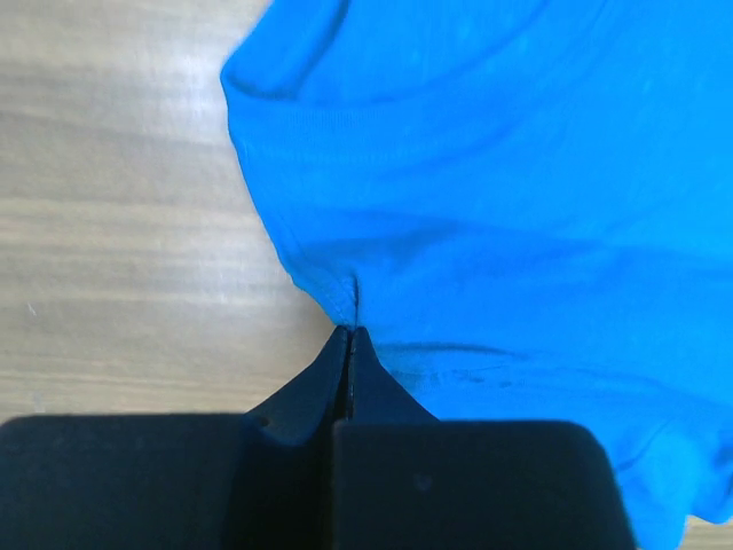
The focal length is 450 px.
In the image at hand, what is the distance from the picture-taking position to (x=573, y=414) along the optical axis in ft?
0.69

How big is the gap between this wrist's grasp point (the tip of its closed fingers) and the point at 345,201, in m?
0.06

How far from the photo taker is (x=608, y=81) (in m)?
0.16

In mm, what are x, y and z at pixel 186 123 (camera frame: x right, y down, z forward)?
(-70, -60, 169)

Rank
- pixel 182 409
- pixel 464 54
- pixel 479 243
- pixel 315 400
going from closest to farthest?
pixel 315 400
pixel 464 54
pixel 479 243
pixel 182 409

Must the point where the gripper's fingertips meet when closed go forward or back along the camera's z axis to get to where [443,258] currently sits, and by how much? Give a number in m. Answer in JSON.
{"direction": "forward", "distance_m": 0.032}

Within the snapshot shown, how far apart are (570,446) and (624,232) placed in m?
0.18

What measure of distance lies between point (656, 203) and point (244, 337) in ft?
0.60

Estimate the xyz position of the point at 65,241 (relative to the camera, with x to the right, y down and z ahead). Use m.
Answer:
(-0.125, -0.016, 0.183)

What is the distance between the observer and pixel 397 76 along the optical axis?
0.533ft

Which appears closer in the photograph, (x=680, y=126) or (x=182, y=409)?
(x=680, y=126)

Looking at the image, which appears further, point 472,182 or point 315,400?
point 472,182

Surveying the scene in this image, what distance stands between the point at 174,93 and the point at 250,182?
0.139 ft

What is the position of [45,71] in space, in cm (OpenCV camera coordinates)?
(-11.8, -7.6, 16.2)

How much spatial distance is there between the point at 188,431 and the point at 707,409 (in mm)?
258

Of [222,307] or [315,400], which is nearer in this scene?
[315,400]

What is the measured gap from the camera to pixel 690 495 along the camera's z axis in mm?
225

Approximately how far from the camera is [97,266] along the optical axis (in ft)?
0.61

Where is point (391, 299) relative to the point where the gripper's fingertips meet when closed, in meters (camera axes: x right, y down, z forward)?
(0.015, -0.011, 0.036)

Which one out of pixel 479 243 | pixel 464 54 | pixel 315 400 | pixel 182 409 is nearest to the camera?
pixel 315 400

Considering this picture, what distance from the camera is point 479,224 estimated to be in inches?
7.08

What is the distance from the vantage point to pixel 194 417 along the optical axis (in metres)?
0.03

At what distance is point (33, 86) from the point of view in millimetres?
163

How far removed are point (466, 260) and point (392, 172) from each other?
0.153 ft

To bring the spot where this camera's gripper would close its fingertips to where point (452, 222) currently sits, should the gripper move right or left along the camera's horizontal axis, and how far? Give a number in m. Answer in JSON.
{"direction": "right", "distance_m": 0.040}

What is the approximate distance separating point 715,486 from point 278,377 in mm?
226

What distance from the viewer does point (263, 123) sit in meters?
0.17
